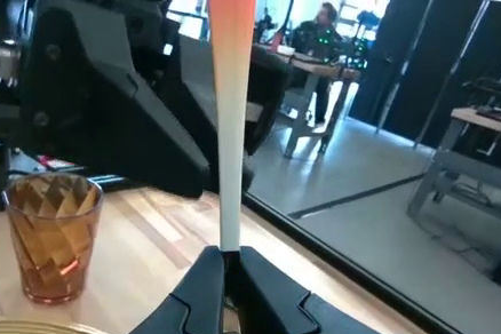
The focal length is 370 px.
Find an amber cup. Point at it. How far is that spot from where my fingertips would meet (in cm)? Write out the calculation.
Where the fingertips would meet: at (237, 267), depth ≈ 10.9 cm
Amber cup: at (54, 200), depth ≈ 38.3 cm
Ahead = object depth - fingertip depth = 38.3 - 10.9 = 27.4 cm
Right of the fingertips ≈ -16.1 cm
Down from the fingertips ≈ -2.1 cm
Distance = √(ahead² + right² + down²) = √(27.4² + (-16.1)² + (-2.1)²) = 31.8 cm
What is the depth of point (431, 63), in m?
3.782
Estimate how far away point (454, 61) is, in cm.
365.1
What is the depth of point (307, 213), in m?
2.514
